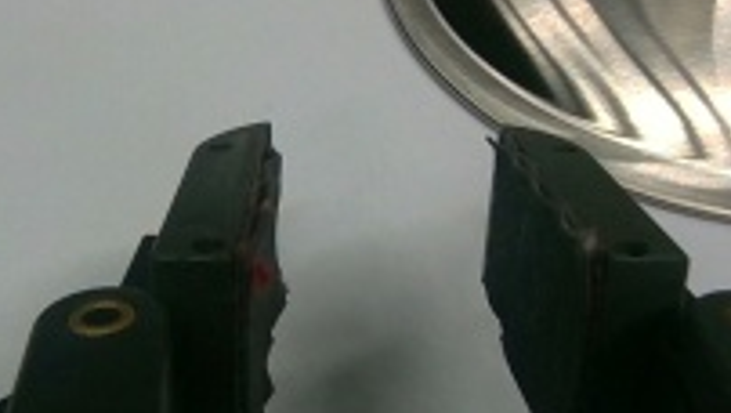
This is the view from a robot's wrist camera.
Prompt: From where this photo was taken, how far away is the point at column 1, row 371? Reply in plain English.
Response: The distance between the lens and the point at column 1, row 371 is 12.3 centimetres.

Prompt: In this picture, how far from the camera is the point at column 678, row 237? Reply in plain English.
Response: In camera coordinates, the point at column 678, row 237 has a depth of 14.4 centimetres.

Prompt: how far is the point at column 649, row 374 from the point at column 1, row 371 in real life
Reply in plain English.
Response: The vector from the point at column 1, row 371 to the point at column 649, row 374 has a length of 9.8 centimetres.

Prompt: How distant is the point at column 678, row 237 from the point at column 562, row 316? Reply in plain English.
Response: Between the point at column 562, row 316 and the point at column 678, row 237, the distance is 7.8 centimetres.

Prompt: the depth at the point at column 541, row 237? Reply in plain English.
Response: The z-distance from the camera to the point at column 541, row 237 is 8.0 centimetres.

